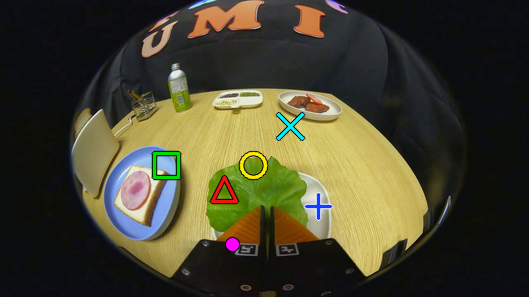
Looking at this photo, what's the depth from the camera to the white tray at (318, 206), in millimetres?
148 mm

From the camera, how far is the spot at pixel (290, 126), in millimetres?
298 mm

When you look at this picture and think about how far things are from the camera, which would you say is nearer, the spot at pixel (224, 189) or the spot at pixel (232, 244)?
the spot at pixel (232, 244)

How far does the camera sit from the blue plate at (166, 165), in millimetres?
181 mm

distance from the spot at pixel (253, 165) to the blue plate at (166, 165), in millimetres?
156 mm

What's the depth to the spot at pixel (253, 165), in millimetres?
165 mm

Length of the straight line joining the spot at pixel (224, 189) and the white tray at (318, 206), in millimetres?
115 mm

